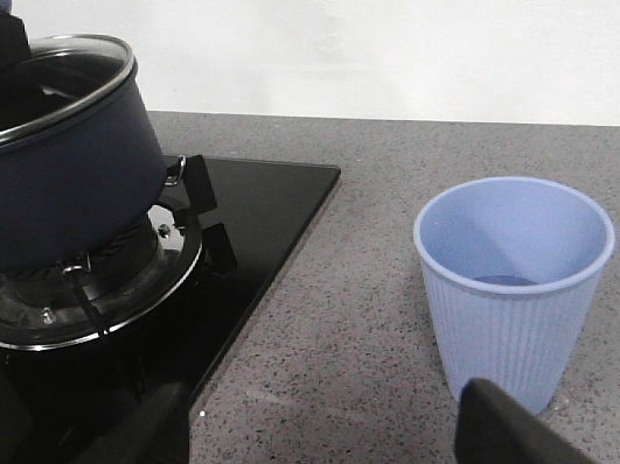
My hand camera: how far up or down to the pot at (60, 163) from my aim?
1.3 cm up
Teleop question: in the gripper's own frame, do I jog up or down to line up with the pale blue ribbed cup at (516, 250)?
down
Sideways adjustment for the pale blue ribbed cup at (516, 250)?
9.8 cm right
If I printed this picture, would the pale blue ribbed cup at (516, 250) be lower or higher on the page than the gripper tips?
higher
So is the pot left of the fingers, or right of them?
left
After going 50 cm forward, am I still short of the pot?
nope
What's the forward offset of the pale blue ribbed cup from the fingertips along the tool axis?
18.0 cm
